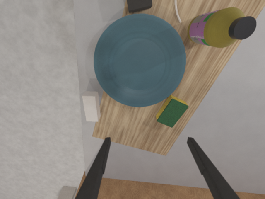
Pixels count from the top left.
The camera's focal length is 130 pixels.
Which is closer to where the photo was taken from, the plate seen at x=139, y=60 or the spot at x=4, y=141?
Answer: It looks like the plate seen at x=139, y=60 is nearer.
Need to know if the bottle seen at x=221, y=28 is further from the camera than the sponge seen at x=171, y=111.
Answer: No.
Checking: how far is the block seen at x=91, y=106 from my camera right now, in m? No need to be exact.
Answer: About 0.39 meters.
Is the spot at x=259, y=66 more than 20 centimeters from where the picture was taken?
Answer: Yes.
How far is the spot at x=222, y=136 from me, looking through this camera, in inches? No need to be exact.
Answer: About 19 inches from the camera.
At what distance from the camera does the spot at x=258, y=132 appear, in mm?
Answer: About 463 millimeters.
